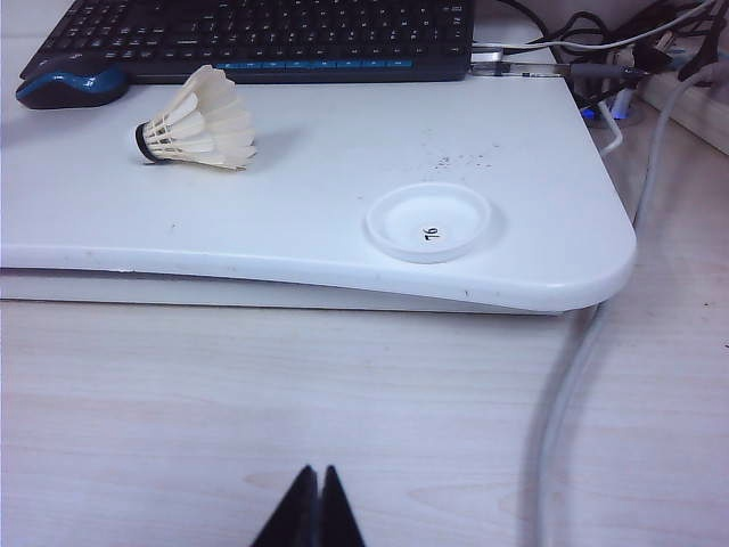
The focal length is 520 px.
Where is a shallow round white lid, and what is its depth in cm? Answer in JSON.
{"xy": [428, 221], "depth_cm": 29.4}
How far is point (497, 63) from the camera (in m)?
0.468
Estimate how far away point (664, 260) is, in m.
0.348
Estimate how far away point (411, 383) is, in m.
0.283
